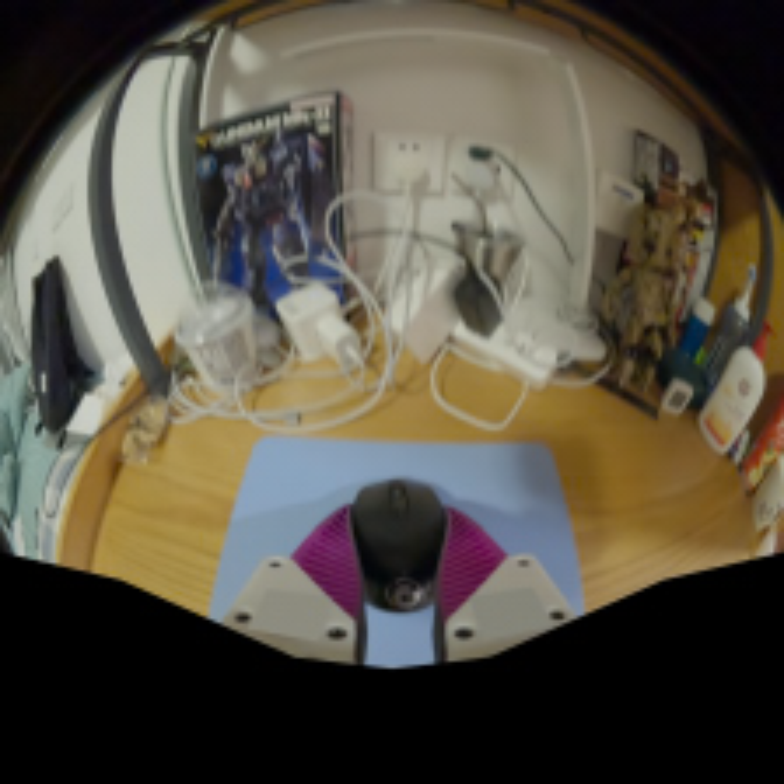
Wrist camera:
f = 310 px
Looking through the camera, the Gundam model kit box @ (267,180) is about 0.258 m away.
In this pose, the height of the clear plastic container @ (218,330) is 0.095 m.
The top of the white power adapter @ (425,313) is 0.101 m above the table.
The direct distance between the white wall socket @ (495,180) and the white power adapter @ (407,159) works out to 0.114 m.
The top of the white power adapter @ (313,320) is 0.063 m above the table.
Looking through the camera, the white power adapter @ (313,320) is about 0.316 m away.
